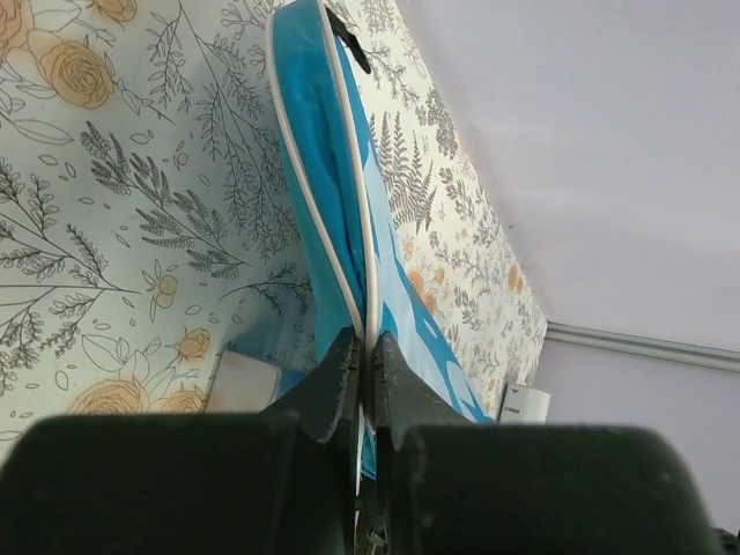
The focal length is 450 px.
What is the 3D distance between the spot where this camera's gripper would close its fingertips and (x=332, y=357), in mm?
36

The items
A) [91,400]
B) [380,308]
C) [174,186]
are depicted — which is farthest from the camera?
[174,186]

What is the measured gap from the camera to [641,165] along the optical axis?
17.79 inches

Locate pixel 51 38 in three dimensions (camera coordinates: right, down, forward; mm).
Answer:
(-133, -101, 186)

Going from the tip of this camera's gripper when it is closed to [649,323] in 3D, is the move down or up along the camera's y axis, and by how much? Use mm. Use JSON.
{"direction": "down", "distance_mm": 51}

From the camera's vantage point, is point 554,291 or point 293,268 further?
point 554,291

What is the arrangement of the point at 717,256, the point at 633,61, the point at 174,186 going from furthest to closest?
the point at 717,256
the point at 633,61
the point at 174,186

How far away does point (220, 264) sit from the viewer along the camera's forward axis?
0.26 m

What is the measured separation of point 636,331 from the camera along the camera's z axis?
2.650 feet

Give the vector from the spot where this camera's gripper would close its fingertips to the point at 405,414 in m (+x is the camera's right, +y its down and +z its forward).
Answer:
(0.008, 0.004, -0.070)

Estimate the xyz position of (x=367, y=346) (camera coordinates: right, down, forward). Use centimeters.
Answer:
(-0.1, 1.8, 12.8)

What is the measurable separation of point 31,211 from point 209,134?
0.10m

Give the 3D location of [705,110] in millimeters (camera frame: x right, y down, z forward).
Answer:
(279, -143, 372)

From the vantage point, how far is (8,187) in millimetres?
180

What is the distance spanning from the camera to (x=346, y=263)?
0.14m

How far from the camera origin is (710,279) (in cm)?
58.5

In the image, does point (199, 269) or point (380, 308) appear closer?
point (380, 308)

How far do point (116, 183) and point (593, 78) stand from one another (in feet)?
1.24

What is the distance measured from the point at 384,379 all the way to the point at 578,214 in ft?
1.77

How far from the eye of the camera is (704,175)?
1.421 ft

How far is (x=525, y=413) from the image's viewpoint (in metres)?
0.67

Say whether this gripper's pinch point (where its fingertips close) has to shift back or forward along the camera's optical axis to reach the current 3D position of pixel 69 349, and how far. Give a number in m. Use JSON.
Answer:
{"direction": "forward", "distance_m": 0.055}

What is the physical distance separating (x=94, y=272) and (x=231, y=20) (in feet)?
0.52

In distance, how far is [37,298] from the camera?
7.57 inches

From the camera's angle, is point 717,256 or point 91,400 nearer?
point 91,400

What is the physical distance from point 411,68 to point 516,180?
213mm

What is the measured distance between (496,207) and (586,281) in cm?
21.7
